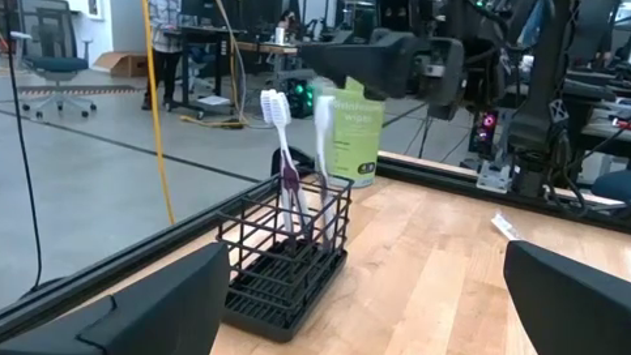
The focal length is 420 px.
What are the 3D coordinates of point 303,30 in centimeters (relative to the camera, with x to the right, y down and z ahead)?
(-13.2, -168.8, 487.6)

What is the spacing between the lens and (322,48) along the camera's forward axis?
367mm

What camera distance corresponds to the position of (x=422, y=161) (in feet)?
2.77

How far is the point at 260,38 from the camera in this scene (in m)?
4.50

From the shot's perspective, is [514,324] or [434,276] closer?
[514,324]

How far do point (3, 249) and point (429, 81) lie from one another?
2.14 meters

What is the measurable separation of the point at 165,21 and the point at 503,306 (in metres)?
4.07

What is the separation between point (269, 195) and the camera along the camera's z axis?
2.102 feet

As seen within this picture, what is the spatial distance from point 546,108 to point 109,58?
6039 millimetres

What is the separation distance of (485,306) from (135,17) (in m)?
6.29

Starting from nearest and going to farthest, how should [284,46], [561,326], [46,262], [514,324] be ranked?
[561,326] < [514,324] < [46,262] < [284,46]

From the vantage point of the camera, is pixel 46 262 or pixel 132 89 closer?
pixel 46 262

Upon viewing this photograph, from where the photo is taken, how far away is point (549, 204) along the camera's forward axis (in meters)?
0.68

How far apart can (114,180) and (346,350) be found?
106.94 inches

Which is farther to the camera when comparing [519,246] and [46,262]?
[46,262]

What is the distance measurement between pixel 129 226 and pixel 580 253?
2.10 meters

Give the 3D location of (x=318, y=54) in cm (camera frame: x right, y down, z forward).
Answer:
(0.3, -11.0, 37.9)

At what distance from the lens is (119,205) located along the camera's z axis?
240.7cm

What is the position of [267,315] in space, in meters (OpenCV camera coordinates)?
(-0.041, 0.118, 0.360)

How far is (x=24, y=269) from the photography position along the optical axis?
1752mm

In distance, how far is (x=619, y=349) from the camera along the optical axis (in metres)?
0.07

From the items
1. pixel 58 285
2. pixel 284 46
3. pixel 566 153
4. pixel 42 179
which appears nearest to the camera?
pixel 58 285

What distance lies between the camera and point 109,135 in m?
3.61
